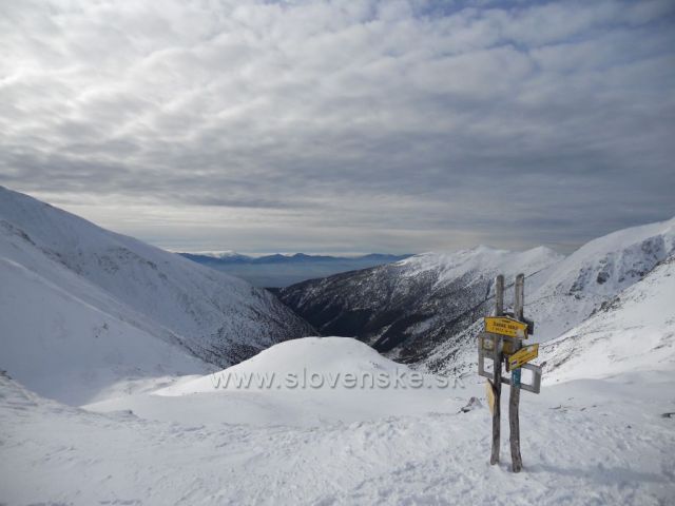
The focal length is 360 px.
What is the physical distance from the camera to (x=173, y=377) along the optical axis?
38.1m

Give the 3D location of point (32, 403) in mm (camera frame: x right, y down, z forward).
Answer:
(-10223, 5032, 12062)

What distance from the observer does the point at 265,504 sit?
668cm

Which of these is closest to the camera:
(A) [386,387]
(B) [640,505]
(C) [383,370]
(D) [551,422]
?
(B) [640,505]

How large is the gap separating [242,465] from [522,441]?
21.3 ft

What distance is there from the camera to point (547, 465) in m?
7.42

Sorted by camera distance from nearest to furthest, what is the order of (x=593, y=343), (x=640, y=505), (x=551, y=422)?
(x=640, y=505) → (x=551, y=422) → (x=593, y=343)

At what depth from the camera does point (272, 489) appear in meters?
7.18

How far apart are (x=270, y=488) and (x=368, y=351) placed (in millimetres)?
23835

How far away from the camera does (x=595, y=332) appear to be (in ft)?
195

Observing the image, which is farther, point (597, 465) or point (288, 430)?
point (288, 430)

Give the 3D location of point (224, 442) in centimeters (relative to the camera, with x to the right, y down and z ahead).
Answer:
(-299, 499, 950)

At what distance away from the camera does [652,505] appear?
630 centimetres

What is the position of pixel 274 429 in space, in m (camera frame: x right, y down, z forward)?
(-1.90, 5.34, 10.89)

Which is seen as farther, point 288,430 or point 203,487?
point 288,430

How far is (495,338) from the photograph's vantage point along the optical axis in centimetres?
730

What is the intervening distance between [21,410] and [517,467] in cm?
1387

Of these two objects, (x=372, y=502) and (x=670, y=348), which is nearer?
(x=372, y=502)

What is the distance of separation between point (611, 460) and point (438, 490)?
3963 millimetres

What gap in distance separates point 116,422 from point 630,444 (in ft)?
44.5

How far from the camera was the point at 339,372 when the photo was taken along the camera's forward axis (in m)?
25.4

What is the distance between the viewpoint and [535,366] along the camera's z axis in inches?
283

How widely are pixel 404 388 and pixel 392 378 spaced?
6.55 feet
